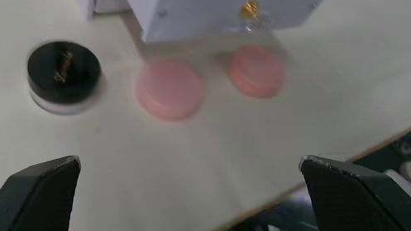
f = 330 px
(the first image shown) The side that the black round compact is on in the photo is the left.
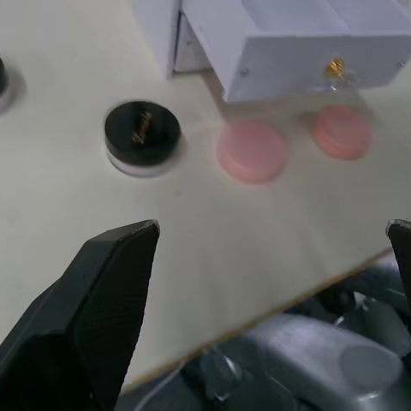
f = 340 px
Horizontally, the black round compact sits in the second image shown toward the left.
